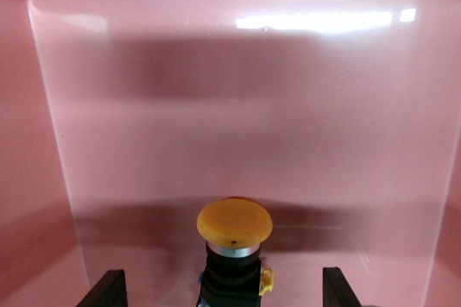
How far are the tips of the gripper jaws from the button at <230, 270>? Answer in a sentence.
It's 1.2 centimetres.

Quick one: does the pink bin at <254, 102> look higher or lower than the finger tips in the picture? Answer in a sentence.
In the picture, the pink bin at <254, 102> appears higher than the finger tips.

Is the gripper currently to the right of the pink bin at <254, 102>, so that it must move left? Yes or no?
no

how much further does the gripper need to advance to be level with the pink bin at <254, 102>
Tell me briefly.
1.6 centimetres ahead.

